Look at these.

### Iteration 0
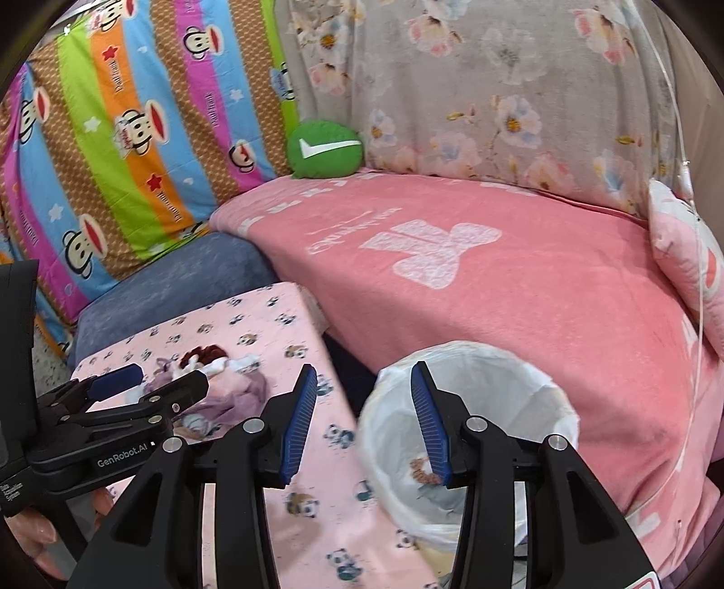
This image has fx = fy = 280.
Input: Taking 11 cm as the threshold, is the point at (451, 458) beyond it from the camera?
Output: No.
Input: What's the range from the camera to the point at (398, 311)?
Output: 43.5 cm.
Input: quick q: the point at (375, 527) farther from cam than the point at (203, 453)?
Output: Yes.

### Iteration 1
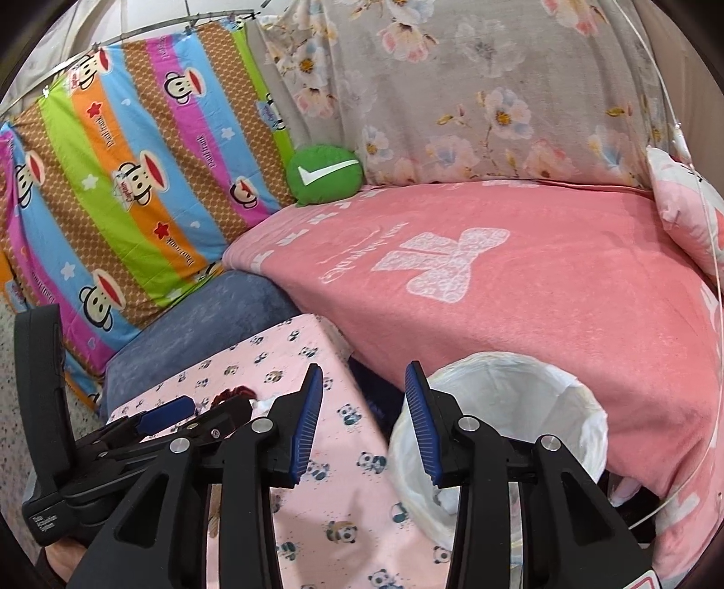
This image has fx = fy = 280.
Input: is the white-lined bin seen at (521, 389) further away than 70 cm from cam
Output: No.
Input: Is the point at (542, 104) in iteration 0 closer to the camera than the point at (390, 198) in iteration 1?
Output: Yes.
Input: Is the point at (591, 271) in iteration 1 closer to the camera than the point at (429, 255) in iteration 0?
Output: Yes.
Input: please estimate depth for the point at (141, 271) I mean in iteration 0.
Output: 80.6 cm.
